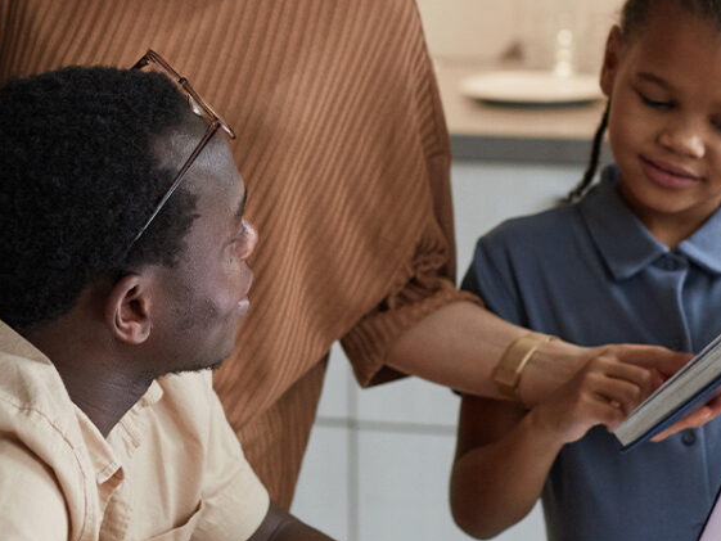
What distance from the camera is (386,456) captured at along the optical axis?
2.80 meters

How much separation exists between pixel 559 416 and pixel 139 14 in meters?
0.46

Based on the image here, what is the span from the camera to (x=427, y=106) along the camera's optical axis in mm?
1775

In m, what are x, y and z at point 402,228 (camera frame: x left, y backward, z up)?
(-0.04, -1.76, 0.04)

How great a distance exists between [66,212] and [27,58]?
1.75 feet

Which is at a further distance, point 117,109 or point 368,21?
point 368,21

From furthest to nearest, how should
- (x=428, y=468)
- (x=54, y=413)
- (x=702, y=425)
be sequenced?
(x=428, y=468) → (x=702, y=425) → (x=54, y=413)

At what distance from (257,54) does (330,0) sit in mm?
84

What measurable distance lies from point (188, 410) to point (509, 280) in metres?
0.43

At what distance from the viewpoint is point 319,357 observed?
70.2 inches

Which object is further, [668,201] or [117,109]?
[668,201]

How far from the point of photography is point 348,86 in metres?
1.70

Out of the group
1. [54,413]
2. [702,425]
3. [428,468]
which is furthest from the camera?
[428,468]

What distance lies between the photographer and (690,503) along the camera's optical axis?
1685 mm

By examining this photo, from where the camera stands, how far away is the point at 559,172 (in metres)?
2.66

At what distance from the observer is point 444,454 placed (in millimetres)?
2781

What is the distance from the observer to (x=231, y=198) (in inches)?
47.8

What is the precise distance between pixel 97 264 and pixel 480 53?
6.70ft

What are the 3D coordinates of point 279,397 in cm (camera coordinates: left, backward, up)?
(7, -176, -11)

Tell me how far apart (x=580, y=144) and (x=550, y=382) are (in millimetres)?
1029

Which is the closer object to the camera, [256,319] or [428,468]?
[256,319]

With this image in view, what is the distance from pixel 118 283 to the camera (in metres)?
1.18

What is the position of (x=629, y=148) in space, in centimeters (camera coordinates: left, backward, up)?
(-21, -169, 10)
